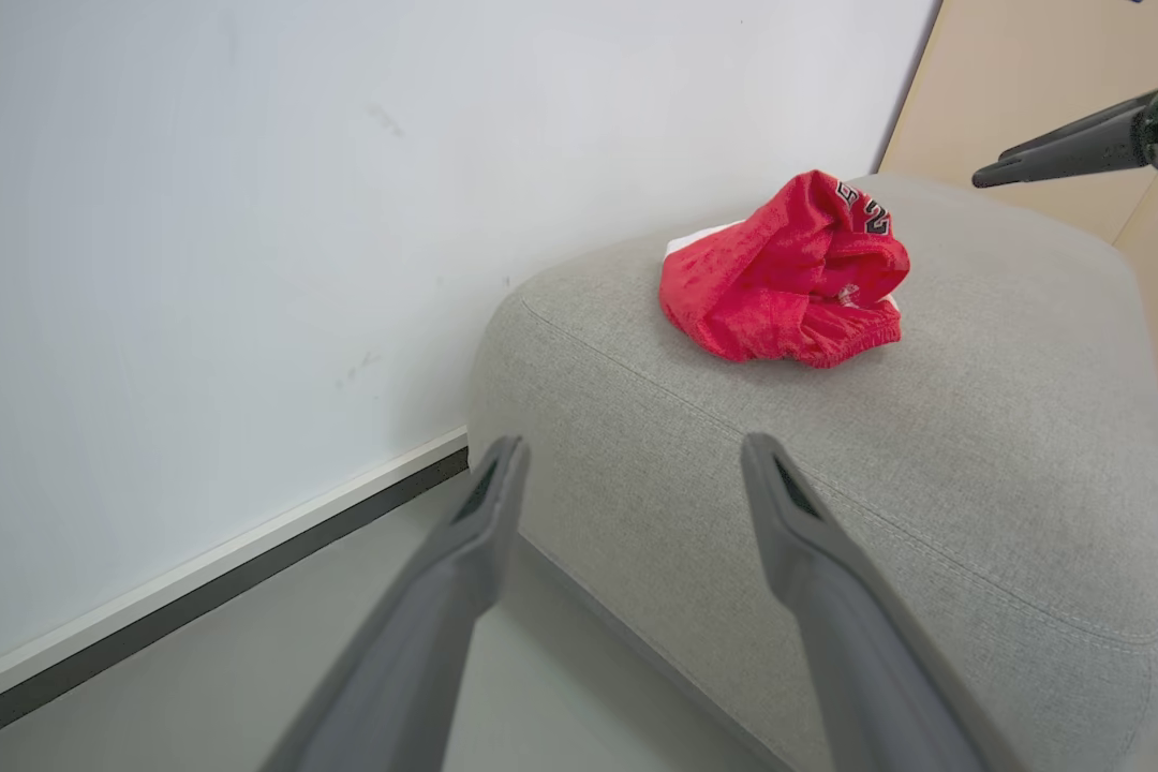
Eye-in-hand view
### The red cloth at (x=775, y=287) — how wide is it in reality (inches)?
roughly 6.1 in

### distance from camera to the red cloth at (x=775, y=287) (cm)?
roughly 37.0 cm

